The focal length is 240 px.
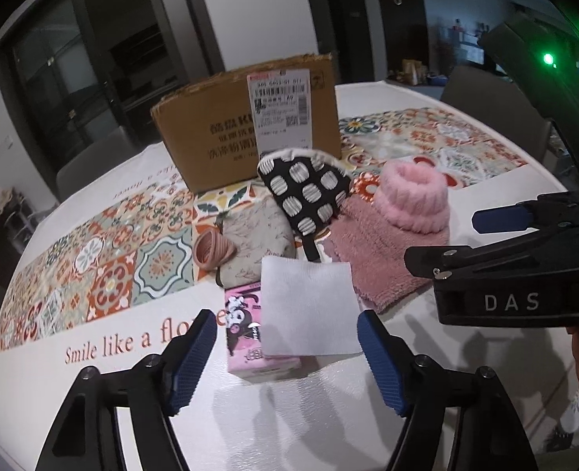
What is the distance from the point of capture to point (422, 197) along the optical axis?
0.594 ft

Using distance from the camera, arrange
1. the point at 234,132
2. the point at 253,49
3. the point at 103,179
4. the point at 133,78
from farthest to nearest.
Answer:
the point at 133,78 > the point at 253,49 > the point at 103,179 > the point at 234,132

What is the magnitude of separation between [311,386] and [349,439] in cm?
4.9

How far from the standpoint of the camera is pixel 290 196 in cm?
22.7

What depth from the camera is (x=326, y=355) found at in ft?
0.493

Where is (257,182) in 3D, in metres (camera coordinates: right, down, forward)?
(-0.044, -0.074, 0.329)

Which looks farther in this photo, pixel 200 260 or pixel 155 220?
pixel 155 220

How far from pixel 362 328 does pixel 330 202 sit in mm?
152

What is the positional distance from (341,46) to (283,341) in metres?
3.693

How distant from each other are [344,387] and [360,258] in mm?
105

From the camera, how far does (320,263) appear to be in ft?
0.655

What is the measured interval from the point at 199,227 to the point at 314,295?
0.591 ft

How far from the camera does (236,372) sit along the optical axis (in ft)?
0.468

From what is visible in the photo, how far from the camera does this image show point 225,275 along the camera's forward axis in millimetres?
212

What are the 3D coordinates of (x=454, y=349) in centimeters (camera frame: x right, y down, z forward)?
(12.8, 8.5, 13.7)

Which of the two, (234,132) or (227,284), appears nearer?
(227,284)

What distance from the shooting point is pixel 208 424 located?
0.132m

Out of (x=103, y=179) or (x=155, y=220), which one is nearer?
(x=155, y=220)

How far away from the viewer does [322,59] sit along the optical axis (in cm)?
22.2

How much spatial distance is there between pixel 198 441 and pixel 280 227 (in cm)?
19.7

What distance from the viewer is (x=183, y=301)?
214 millimetres

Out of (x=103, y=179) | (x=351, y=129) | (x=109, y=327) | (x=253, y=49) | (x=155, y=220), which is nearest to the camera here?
(x=109, y=327)

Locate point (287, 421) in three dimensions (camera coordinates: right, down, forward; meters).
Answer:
(-0.001, 0.127, 0.130)
